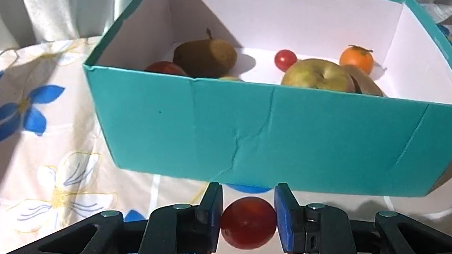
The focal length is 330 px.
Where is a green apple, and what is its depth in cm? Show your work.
Pixel: (310, 73)
Edge pixels: (286, 70), (351, 77)
Apparent size = sqrt((351 - 286)^2 + (77 - 70)^2) = 65 px
Real size ≈ 6.0 cm
Distance from the camera = focal length * real size / apparent size = 330 * 6.0 / 65 = 30.5 cm
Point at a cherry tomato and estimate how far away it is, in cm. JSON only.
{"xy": [249, 222], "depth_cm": 12.8}
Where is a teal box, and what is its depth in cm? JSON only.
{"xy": [261, 132], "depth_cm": 21.9}
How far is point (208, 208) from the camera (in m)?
0.108
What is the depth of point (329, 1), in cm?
35.8
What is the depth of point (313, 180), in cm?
25.4
